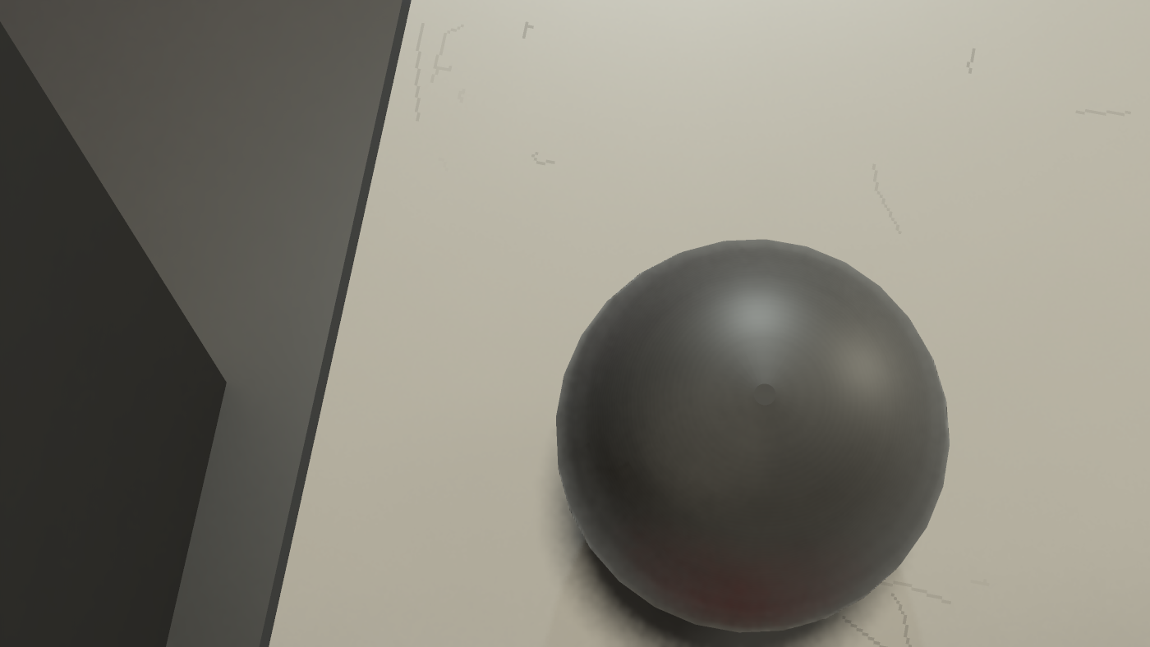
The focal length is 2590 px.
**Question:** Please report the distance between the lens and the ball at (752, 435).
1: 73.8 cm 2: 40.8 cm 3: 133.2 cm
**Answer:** 2

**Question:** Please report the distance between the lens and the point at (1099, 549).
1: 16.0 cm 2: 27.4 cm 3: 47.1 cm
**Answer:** 3

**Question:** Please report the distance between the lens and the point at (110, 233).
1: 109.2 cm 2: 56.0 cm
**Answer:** 1

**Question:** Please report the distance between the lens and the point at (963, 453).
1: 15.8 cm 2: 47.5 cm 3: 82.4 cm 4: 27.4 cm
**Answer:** 2

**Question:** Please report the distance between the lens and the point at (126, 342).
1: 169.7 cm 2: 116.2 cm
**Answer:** 2

